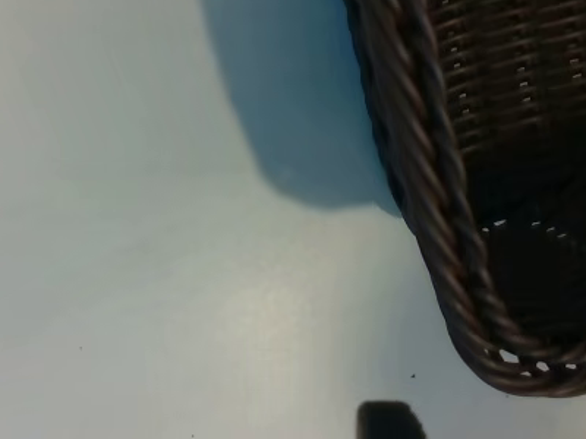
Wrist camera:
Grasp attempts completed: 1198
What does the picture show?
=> A dark brown woven basket with a braided rim sits on a pale surface, with a blurry dark shape at the bottom edge.
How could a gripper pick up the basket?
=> Pinch its rim gently
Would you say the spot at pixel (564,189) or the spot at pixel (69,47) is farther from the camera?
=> the spot at pixel (564,189)
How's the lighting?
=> Uneven, with a soft glare and a bluish shadow
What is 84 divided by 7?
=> 84 divided by 7 is 12.
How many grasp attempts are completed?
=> 1198 grasp attempts
